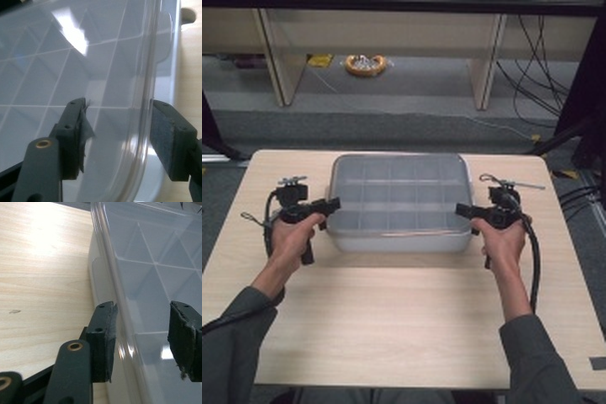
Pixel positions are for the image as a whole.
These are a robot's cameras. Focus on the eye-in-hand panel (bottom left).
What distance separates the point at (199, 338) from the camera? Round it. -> 7cm
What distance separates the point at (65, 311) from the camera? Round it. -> 20cm
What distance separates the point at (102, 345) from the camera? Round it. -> 7cm
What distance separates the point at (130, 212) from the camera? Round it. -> 21cm
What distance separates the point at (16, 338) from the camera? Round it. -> 17cm
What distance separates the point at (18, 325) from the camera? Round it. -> 18cm
